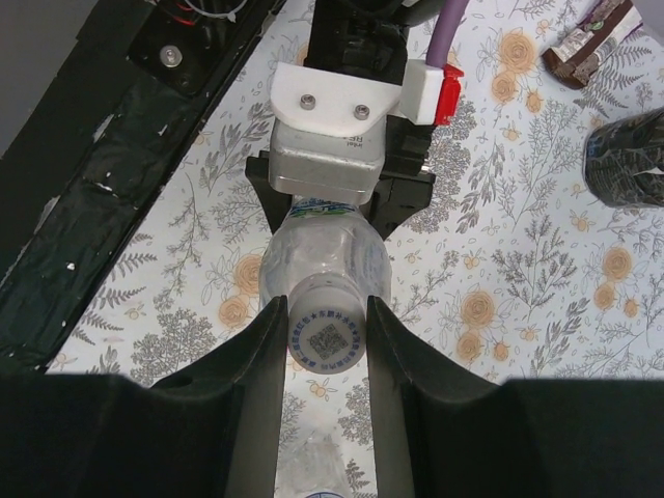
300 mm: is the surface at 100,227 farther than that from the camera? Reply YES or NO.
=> YES.
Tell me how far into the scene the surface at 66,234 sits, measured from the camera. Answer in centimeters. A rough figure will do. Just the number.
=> 37
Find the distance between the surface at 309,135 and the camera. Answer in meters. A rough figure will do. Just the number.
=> 0.15
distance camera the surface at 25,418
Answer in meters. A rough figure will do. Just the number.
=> 0.03
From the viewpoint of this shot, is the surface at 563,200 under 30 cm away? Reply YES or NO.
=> NO.
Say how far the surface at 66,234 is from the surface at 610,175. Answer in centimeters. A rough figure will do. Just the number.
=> 54
